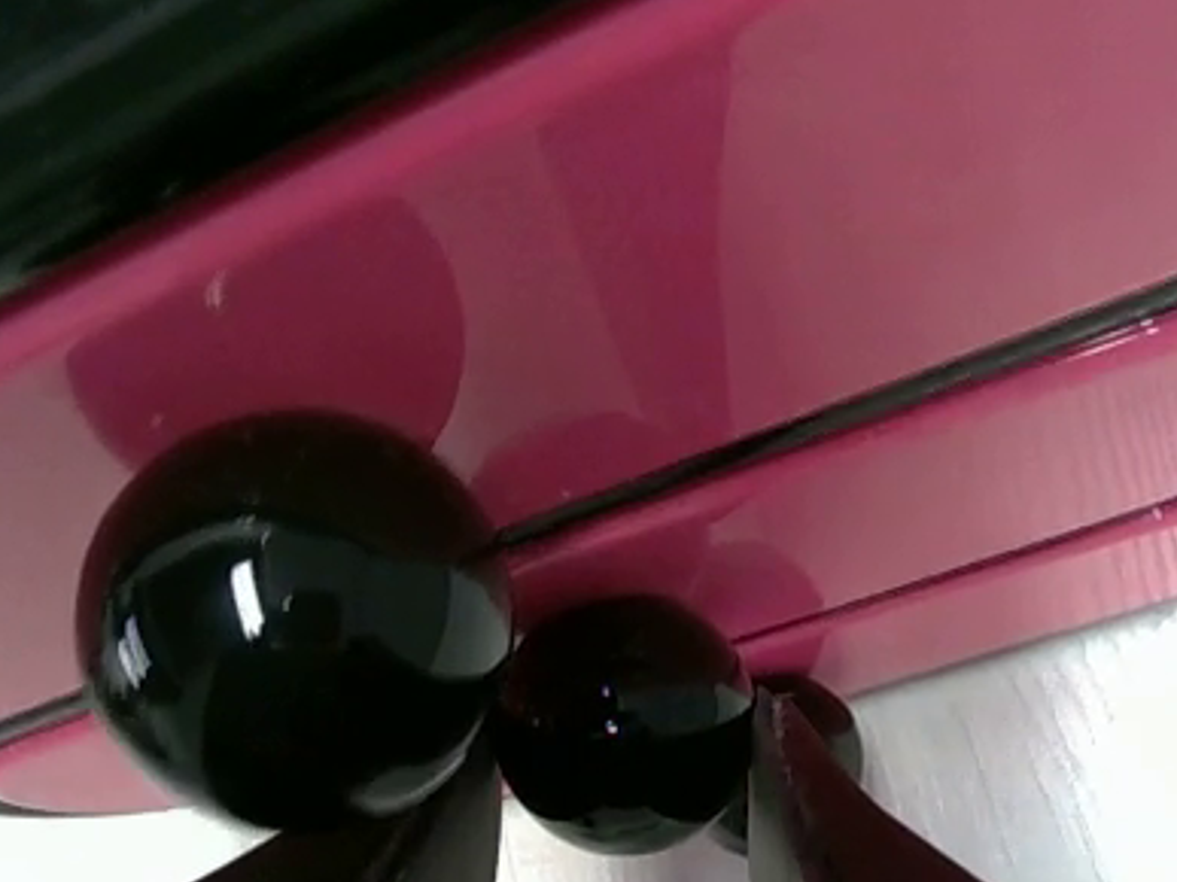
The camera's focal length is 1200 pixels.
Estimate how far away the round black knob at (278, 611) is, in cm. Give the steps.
Physical size ≈ 2.8 cm
Edge pixels: (96, 542), (488, 691)
Size in the image = √((488 − 96)² + (691 − 542)²) = 419 px
Depth = focal length × physical size ÷ size in the image = 1200 × 2.8 ÷ 419 = 8.0 cm
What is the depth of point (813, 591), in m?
0.14
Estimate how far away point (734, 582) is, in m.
0.14
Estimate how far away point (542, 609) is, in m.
0.13
